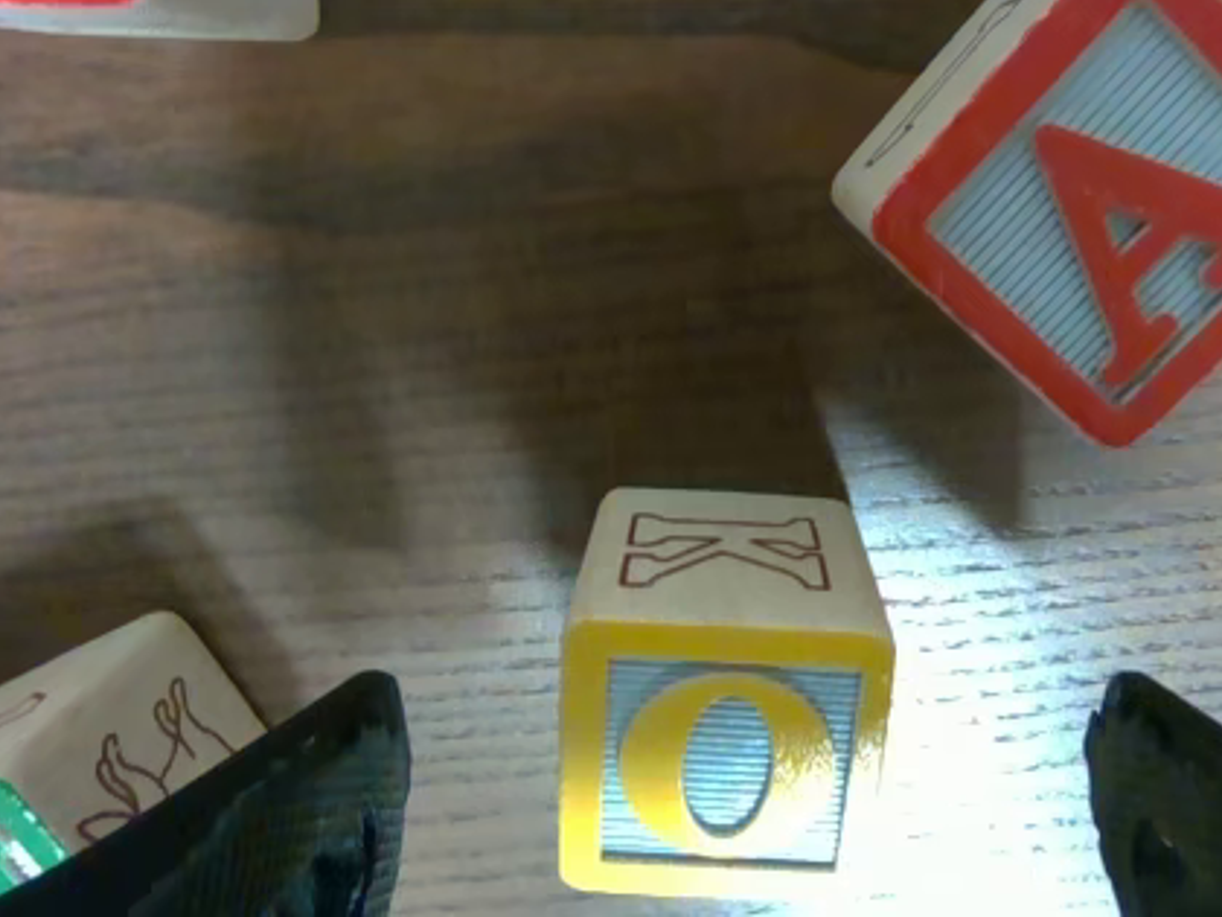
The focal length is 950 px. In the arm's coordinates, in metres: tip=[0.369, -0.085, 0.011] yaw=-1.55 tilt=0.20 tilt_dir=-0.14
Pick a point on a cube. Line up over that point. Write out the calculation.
Cube: at (728, 644)
Going straight down, the gripper lands at: (730, 728)
Error right in the picture ≈ -0.001 m
Error up in the picture ≈ 0.014 m
Picture right, in the arm's axes = (cos(yaw), sin(yaw)) = (cos(-1.55), sin(-1.55)) = (0.021, -1.000)
Picture up, in the arm's axes = (-sin(yaw), cos(yaw)) = (1.000, 0.021)
Move = error right × picture right + error up × picture up = -0.001 × (0.021, -1.000) + 0.014 × (1.000, 0.021) = (0.014, 0.001) m
New position = tip + move = (0.369, -0.085) + (0.014, 0.001) = (0.383, -0.084) m
Distance to move = √(0.014² + 0.001²) = 0.014 m
Lined up before the move (within 0.02 m)? 0.014 < 0.02, so yes
